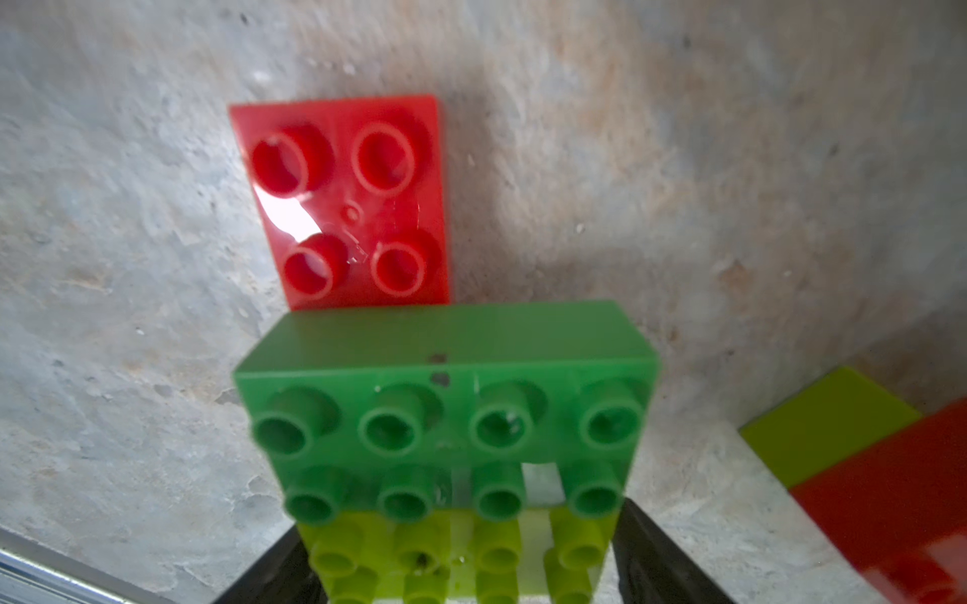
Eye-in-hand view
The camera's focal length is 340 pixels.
[INFO] the red brick at x=355, y=209 L-R distance from jaws (centimeters; use signs: + is left): +2.1
[INFO] the red brick at x=355, y=209 up/down from approach axis (gripper frame) (centimeters; positive means down): -7.7
[INFO] the red brick at x=355, y=209 depth estimate (centimeters): 6.0
